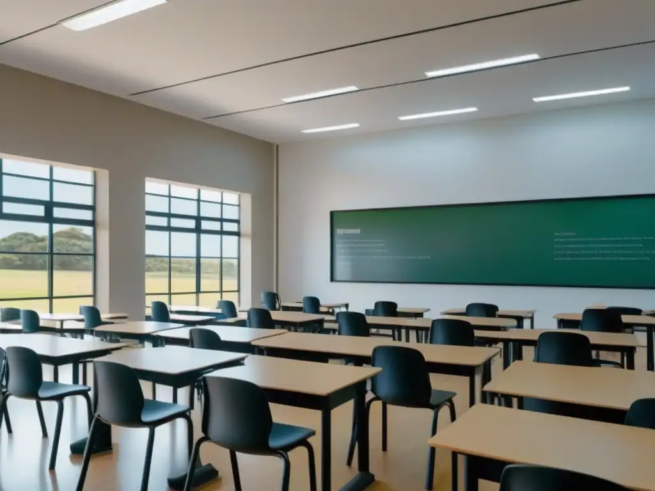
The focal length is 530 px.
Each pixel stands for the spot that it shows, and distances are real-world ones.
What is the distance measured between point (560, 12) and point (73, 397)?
6003 mm

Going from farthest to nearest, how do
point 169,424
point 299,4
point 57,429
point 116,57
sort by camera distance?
point 116,57, point 299,4, point 169,424, point 57,429

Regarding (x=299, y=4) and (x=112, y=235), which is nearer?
(x=299, y=4)

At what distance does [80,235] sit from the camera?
7879 mm

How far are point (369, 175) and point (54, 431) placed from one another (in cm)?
734

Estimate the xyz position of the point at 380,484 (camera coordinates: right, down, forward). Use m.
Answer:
(0.30, 1.36, 3.02)

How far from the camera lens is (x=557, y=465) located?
62.2 inches

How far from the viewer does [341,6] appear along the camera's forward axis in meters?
5.05

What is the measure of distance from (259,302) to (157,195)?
3.03 m

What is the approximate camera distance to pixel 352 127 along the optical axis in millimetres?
9688

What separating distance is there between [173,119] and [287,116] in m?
1.93

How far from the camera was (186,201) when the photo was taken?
9641 millimetres

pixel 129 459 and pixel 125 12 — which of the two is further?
pixel 125 12

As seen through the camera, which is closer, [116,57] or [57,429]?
[57,429]

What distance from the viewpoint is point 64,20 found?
5.34 metres

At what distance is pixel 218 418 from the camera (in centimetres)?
240

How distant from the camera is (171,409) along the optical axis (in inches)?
115

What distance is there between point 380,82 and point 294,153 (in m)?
4.03

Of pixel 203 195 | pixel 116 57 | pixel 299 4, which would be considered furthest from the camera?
pixel 203 195

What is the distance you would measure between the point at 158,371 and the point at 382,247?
291 inches

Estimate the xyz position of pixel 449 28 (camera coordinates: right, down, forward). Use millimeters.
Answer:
(1282, -2273, 5551)

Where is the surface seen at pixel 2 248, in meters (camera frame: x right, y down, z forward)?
(-4.25, 0.04, 6.93)

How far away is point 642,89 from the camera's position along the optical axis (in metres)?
7.60
